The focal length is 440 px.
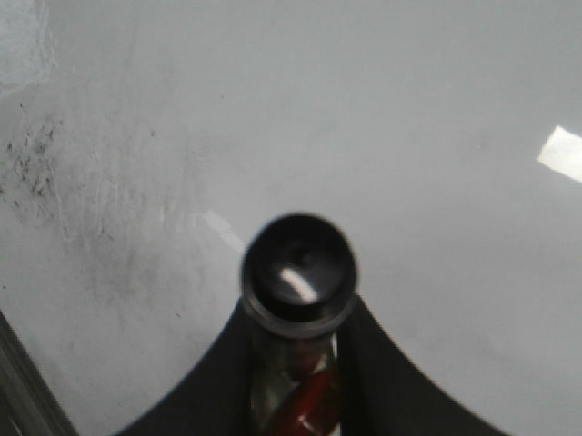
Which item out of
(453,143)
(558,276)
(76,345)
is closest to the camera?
(558,276)

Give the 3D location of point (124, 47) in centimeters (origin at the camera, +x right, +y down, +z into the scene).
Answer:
(-9.9, -9.3, 26.1)

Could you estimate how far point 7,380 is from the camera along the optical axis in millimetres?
214

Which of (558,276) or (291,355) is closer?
(291,355)

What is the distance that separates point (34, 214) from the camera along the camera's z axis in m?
0.25

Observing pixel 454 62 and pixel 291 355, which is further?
pixel 454 62

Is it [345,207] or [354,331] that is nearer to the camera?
[354,331]

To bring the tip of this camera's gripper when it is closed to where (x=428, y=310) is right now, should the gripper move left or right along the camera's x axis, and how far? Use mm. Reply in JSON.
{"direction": "right", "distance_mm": 49}

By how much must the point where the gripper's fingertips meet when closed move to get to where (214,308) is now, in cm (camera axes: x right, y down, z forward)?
(-3.6, 1.2, 8.0)

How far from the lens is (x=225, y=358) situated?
85 mm

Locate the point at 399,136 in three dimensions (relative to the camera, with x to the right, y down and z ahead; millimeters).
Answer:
(44, -30, 188)

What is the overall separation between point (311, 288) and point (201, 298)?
14.6 cm

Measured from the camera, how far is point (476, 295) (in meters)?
0.16

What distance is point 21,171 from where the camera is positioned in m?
0.26

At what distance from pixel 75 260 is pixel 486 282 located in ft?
0.63

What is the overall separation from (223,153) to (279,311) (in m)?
0.16

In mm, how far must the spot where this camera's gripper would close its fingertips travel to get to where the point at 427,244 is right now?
77

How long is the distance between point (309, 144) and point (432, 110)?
0.05 metres

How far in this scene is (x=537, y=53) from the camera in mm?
177

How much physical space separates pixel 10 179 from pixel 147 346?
0.14 metres

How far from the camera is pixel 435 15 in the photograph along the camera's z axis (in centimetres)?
19.7

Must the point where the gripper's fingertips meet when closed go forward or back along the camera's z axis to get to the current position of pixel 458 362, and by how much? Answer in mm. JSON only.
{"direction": "forward", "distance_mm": 41}

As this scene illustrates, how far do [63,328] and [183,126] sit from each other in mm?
116

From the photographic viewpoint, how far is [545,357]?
0.492 feet

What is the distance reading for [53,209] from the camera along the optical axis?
24.3 centimetres

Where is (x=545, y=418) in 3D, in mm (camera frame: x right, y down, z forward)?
(81, 68, 145)

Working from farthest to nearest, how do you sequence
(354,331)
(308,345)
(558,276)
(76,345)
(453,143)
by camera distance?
(76,345)
(453,143)
(558,276)
(354,331)
(308,345)
